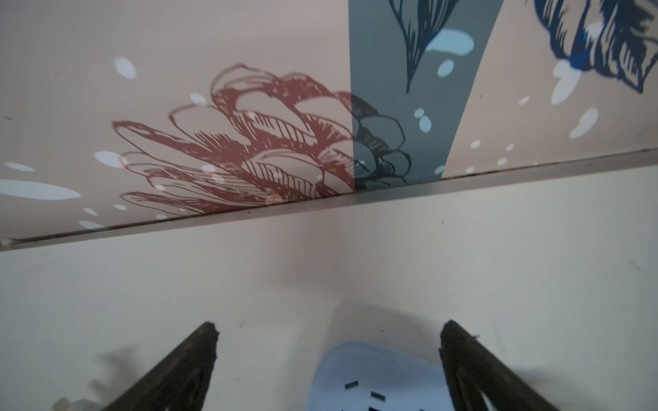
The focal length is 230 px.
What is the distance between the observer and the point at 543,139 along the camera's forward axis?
21.0 centimetres

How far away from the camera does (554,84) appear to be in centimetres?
16.7

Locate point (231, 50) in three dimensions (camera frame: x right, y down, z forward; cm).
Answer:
(-5.3, -7.8, 12.9)

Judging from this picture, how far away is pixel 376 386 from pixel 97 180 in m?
0.26

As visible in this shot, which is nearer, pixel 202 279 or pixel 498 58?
pixel 498 58

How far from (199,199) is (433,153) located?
22.8 cm

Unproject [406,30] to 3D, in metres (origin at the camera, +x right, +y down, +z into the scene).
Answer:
(0.044, -0.089, 0.130)

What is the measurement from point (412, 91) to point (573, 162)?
18.8 cm

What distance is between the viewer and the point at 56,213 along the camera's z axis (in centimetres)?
22.5

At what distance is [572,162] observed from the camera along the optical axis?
22.0cm

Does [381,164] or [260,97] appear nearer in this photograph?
[260,97]

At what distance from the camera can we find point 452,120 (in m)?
0.18

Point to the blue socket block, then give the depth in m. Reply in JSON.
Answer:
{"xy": [392, 365], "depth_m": 0.130}

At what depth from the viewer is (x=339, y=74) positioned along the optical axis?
0.15 m

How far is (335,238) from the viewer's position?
19.7cm

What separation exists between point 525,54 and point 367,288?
0.18 meters

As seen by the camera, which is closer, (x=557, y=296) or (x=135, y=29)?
(x=135, y=29)

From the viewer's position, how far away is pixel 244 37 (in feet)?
0.41
